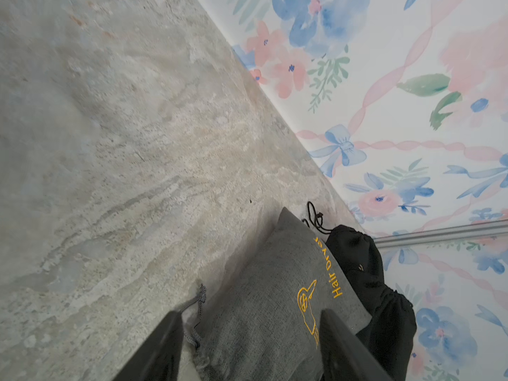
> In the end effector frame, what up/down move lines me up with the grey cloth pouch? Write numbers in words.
fourteen centimetres down
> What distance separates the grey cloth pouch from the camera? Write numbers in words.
twenty-one centimetres
